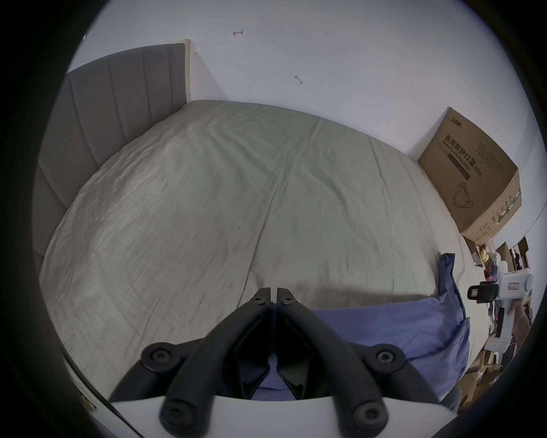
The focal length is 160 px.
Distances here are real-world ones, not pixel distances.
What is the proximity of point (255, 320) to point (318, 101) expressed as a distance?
3.037ft

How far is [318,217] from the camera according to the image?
0.30 m

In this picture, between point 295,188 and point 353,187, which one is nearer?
point 295,188

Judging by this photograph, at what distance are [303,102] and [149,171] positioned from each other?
77.5 centimetres

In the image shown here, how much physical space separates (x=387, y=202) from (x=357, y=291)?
28.3cm

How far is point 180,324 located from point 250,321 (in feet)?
0.53

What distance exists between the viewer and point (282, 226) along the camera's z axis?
27.1 cm

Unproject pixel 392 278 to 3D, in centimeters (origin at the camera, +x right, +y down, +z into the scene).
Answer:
(22.7, 11.4, 24.3)

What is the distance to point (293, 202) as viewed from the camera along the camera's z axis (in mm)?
307

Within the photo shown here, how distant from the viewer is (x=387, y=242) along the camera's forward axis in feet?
0.96

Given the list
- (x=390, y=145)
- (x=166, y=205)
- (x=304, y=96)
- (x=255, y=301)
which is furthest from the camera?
(x=390, y=145)

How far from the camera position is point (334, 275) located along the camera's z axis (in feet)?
0.77

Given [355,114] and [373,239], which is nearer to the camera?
[373,239]

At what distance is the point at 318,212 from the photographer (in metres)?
0.30

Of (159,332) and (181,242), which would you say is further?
(181,242)

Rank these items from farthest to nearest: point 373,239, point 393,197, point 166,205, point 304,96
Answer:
point 304,96 > point 393,197 > point 373,239 > point 166,205

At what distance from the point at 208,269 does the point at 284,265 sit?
110mm

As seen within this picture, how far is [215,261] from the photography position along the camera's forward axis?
217 millimetres

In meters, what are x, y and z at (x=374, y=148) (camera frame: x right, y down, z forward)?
(0.465, -0.329, 0.611)

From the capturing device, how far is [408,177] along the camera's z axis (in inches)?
20.94

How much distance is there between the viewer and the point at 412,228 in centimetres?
33.8

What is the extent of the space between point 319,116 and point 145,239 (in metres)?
0.92

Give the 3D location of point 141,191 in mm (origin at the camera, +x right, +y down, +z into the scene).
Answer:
(-279, -59, 263)
